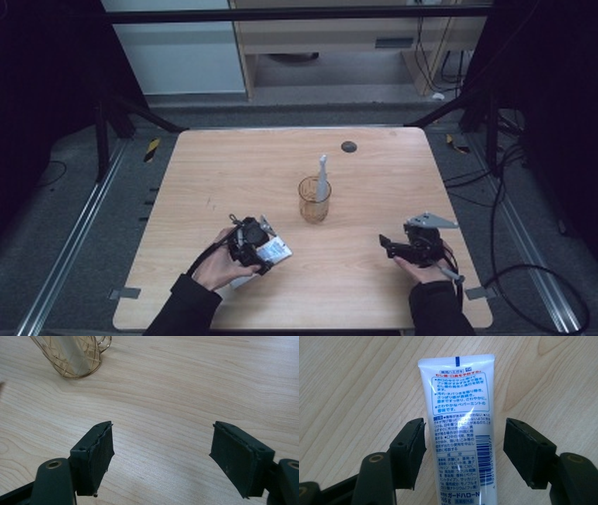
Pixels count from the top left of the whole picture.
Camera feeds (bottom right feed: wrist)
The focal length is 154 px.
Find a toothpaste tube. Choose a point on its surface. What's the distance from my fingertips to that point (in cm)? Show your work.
Where the fingertips would meet: at (461, 430), depth ~ 11.4 cm
Toothpaste tube: at (459, 402), depth ~ 10.7 cm
Forward = object depth - fingertip depth = 10.7 - 11.4 = -0.7 cm
Right of the fingertips ~ -0.2 cm
Down from the fingertips ~ -2.0 cm
Total distance = sqrt(forward**2 + right**2 + down**2) = sqrt((-0.7)**2 + (-0.2)**2 + (-2.0)**2) = 2.1 cm
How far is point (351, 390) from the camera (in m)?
0.13
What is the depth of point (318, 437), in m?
0.13
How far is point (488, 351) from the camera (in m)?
0.13
